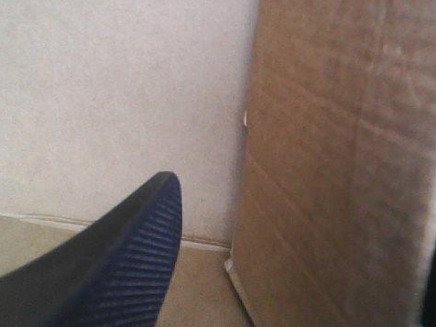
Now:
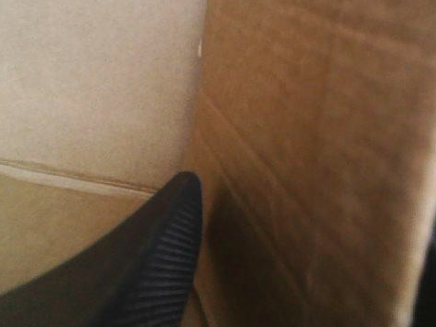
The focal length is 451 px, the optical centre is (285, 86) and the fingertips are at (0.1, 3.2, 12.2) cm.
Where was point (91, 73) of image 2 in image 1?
[149, 143]
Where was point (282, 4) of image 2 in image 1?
[315, 95]
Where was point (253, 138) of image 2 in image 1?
[297, 199]
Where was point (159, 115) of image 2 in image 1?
[208, 175]
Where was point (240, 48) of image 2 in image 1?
[282, 124]
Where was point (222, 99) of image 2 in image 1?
[268, 164]
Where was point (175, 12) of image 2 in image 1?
[219, 87]
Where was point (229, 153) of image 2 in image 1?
[277, 209]
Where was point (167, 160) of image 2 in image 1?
[217, 214]
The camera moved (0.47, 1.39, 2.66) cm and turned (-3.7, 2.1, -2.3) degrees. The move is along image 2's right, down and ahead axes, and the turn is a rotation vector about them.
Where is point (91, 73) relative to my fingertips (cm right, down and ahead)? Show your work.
Match in image 1: (149, 143)
Lens distortion: small
With the camera's turn undone = (149, 143) rotated by (3.7, -2.1, 2.3) degrees = (130, 108)
Parallax in x = 130 - 91 = 39 px
Pixels from centre = 130 - 285 = -155 px
Depth = (focal length · move right - pixels from centre · move ahead) / parallax = (451 · 0.47 - (-155) · 2.66) / 39 = (211.97 - (-412.3)) / 39 = 624.27 / 39 = 16.0 cm
Right of the camera = (x - centre x) · depth / focal length = (91 - 285) · 16.0 / 451 = -6.9 cm
Down from the camera = (y - centre y) · depth / focal length = (73 - 86) · 16.0 / 451 = -0.5 cm
Offset = (right, down, depth) - fingertips = (-6.9, -0.5, 16.0) - (0.1, 3.2, 12.2) = (-7.0, -3.7, 3.8) cm
Would the fingertips close on that exact spot? no
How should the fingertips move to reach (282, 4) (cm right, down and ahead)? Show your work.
Match in image 1: (315, 95)
Lens distortion: small
With the camera's turn undone = (315, 95) rotated by (3.7, -2.1, 2.3) degrees = (299, 67)
Parallax in y = 67 - 4 = 63 px
Pixels from centre = 67 - 86 = -19 px
Depth = (focal length · move down - pixels from centre · move ahead) / parallax = (451 · 1.39 - (-19) · 2.66) / 63 = (626.89 - (-50.54)) / 63 = 677.43 / 63 = 10.8 cm
Right of the camera = (x - centre x) · depth / focal length = (282 - 285) · 10.8 / 451 = -0.1 cm
Down from the camera = (y - centre y) · depth / focal length = (4 - 86) · 10.8 / 451 = -2.0 cm
Offset = (right, down, depth) - fingertips = (-0.1, -2.0, 10.8) - (0.1, 3.2, 12.2) = (-0.2, -5.2, -1.4) cm
Would the fingertips close on that exact spot? no
